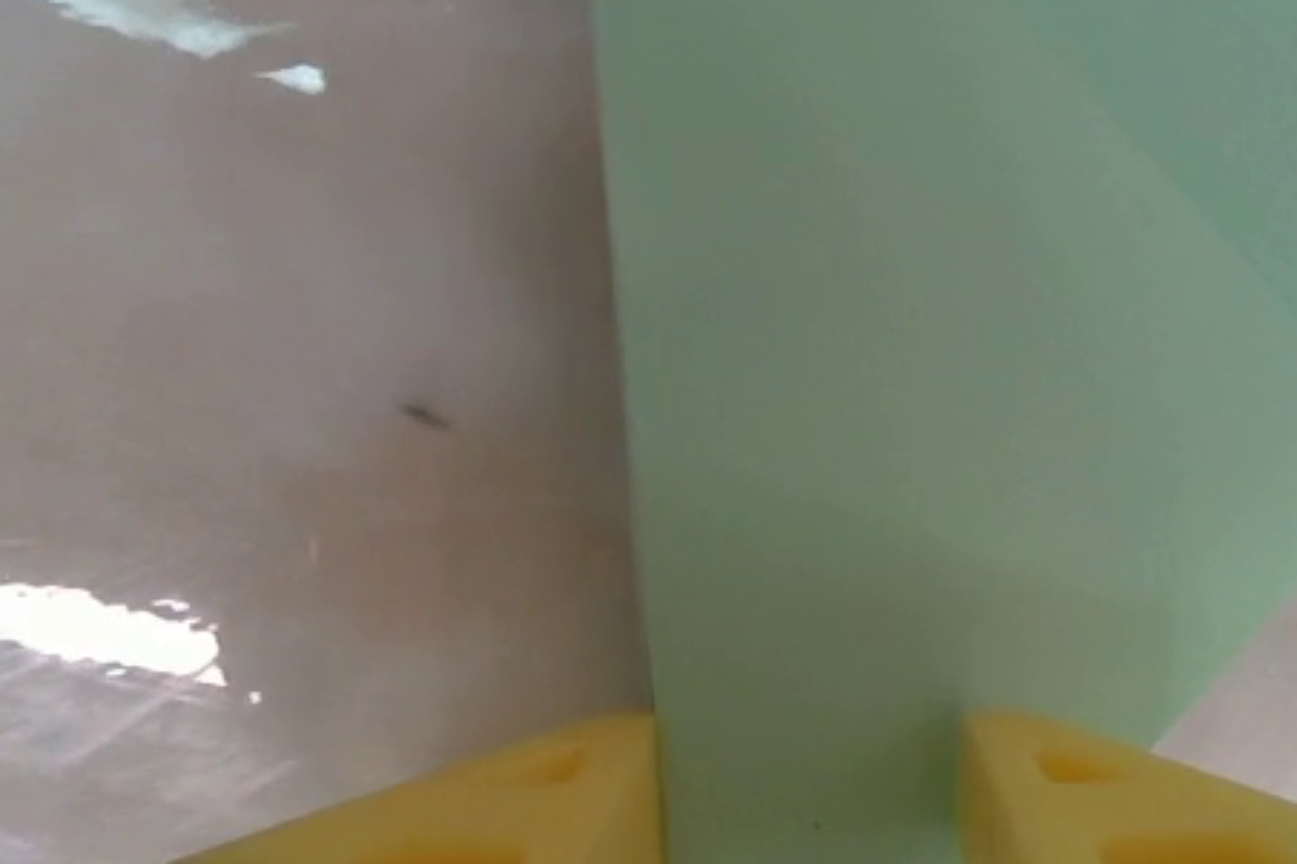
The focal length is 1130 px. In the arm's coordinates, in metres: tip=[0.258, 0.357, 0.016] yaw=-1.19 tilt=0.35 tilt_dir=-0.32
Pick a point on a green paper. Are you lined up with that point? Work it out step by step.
Green paper: pixel (985, 437)
Going straight down, the gripper lands at: (806, 737)
Error right in the image: about 0.016 m
Error up in the image: about 0.025 m
Image right, in the arm's axes = (cos(yaw), sin(yaw)) = (cos(-1.19), sin(-1.19)) = (0.372, -0.928)
Image up, in the arm's axes = (-sin(yaw), cos(yaw)) = (0.928, 0.372)
Move = error right * image right + error up * image up = 0.016 * (0.372, -0.928) + 0.025 * (0.928, 0.372) = (0.029, -0.006) m
Target = tip + move = (0.258, 0.357) + (0.029, -0.006) = (0.287, 0.351) m
Distance to move = sqrt(0.029^2 + (-0.006)^2) = 0.030 m
Lined up (within 0.02 m)? 0.030 >= 0.02, so no
